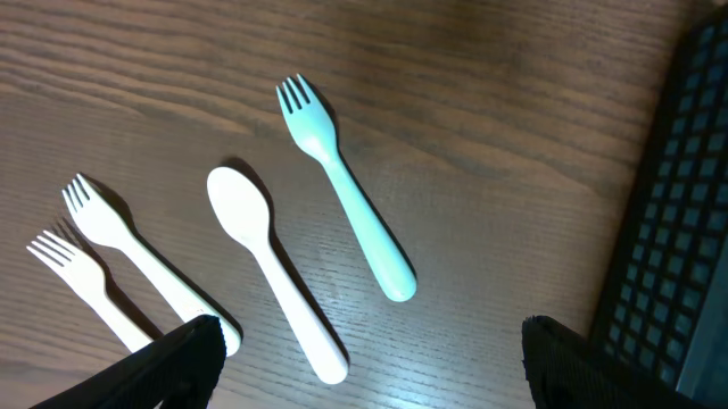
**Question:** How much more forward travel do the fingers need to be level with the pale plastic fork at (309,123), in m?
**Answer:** 0.156 metres

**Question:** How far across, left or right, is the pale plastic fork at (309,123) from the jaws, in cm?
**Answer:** 3.5 centimetres to the left

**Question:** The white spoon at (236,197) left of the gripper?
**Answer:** Yep

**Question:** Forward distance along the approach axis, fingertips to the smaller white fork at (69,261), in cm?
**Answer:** 13.6 centimetres

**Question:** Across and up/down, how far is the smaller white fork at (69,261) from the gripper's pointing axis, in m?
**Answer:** 0.203 metres to the left and 0.073 metres down

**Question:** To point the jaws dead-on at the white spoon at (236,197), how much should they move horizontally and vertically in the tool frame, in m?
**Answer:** 0.083 metres to the left and 0.027 metres down

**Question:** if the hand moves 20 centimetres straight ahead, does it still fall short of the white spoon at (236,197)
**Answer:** Nope

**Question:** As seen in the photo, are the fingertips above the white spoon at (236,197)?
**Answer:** Nope

